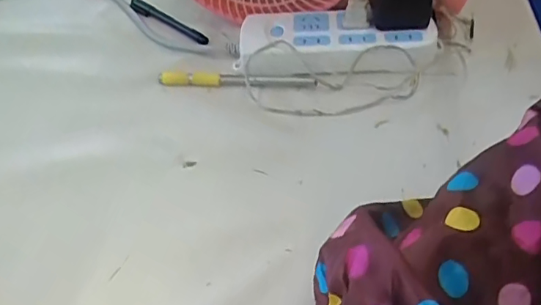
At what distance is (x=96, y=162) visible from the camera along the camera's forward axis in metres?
0.462

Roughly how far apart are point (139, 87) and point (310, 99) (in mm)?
172

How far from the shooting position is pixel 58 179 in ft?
1.510

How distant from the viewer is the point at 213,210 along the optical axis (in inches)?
15.33

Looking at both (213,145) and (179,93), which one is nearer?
(213,145)

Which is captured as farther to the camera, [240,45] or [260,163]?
[240,45]

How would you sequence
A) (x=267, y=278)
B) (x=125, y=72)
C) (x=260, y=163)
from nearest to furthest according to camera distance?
(x=267, y=278) → (x=260, y=163) → (x=125, y=72)

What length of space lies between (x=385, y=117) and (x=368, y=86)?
0.134 feet

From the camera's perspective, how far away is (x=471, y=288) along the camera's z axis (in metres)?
0.245

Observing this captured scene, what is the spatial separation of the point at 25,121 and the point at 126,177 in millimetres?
149

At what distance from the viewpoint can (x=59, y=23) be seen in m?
0.611

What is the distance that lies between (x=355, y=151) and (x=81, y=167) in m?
0.242

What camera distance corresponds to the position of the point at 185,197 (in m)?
0.396

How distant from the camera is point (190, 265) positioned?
0.355 meters

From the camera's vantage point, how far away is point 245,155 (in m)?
0.419

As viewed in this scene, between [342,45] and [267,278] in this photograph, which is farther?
[342,45]

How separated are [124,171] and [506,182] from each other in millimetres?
300

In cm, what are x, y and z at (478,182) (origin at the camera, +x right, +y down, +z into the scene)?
(11.3, 1.6, 28.1)

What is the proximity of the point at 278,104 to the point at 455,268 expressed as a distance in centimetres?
25.5

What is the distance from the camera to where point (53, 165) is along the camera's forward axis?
473 millimetres

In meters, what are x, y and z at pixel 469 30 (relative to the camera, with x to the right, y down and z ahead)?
(0.199, -0.122, 0.517)

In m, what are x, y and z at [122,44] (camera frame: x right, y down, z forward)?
(-0.164, -0.119, 0.575)

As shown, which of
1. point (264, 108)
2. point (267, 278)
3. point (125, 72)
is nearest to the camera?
point (267, 278)
